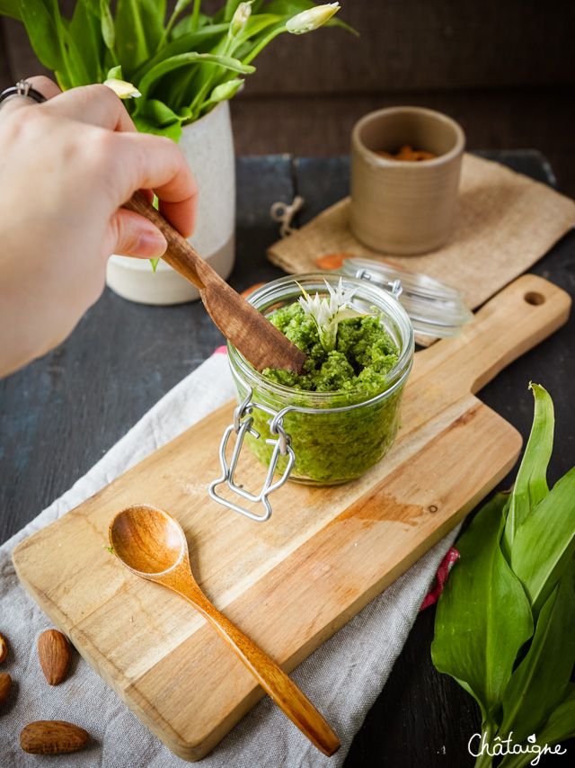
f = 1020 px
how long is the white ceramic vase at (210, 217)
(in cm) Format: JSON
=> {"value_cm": 13.6}
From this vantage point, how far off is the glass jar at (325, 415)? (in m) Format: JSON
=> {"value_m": 0.511}
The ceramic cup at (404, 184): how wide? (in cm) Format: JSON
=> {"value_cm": 7.3}
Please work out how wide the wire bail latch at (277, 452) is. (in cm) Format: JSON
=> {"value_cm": 3.7}
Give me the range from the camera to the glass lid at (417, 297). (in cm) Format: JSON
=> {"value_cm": 64.3}
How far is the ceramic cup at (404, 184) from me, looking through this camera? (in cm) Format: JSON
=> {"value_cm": 67.6}
